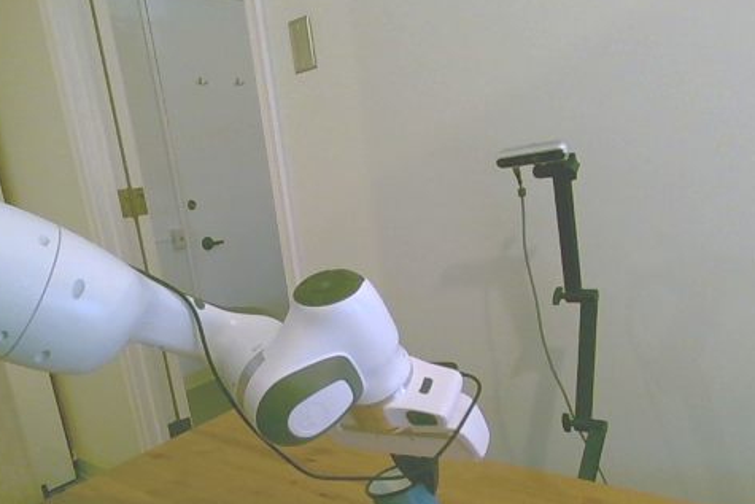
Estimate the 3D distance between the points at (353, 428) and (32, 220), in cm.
42.8
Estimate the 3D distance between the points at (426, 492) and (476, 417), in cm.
17.2
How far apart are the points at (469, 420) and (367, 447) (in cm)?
15.0
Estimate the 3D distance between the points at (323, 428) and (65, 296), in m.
0.267
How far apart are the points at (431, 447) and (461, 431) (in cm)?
6.4
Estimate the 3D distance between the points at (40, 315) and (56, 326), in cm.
1.4
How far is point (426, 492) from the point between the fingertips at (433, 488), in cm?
1.3
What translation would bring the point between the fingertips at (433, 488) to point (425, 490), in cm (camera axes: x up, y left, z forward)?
0.1, 1.2, -1.1
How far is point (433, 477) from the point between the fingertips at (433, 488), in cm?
4.2
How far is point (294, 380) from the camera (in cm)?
57.5
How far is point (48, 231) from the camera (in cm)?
44.7
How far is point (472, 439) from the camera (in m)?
0.656
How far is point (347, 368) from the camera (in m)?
0.589
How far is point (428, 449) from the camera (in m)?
0.708
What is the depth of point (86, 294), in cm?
44.9
